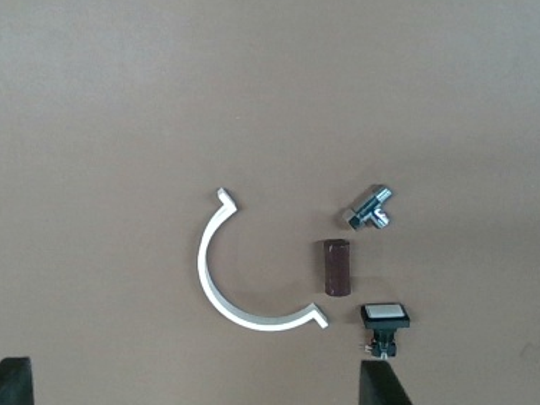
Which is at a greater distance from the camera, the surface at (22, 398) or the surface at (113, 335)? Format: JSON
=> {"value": "surface at (113, 335)"}
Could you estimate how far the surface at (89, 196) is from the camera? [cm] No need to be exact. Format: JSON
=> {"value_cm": 64}
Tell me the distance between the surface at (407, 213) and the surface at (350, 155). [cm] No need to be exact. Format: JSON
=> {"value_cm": 10}
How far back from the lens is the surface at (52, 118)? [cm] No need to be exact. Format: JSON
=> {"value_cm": 62}
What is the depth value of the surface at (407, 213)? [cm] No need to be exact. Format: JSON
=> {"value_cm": 65}
